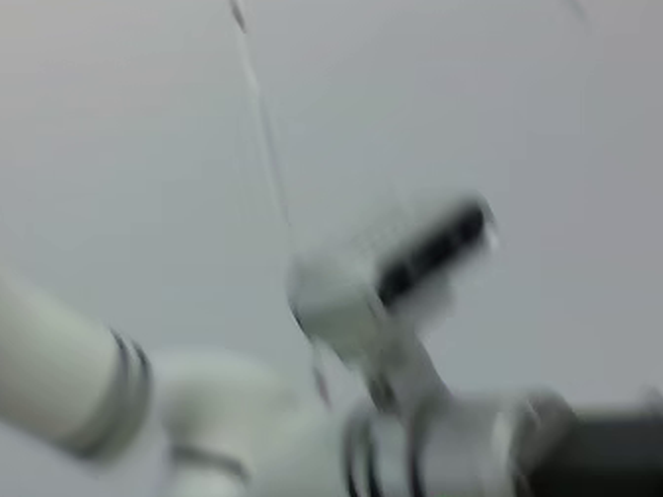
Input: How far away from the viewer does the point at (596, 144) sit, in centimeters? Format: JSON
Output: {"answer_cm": 89.8}
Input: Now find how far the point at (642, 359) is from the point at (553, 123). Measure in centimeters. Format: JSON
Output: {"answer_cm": 18.8}
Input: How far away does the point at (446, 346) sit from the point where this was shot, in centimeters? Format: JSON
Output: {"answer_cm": 87.8}
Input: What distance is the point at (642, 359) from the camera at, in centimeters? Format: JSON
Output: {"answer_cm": 89.6}
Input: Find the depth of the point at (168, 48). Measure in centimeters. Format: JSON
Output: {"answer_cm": 85.6}
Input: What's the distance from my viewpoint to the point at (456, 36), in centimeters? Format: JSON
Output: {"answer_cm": 88.4}
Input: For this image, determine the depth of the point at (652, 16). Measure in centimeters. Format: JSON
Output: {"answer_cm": 90.5}
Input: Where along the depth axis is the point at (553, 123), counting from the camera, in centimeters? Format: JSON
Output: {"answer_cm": 89.3}
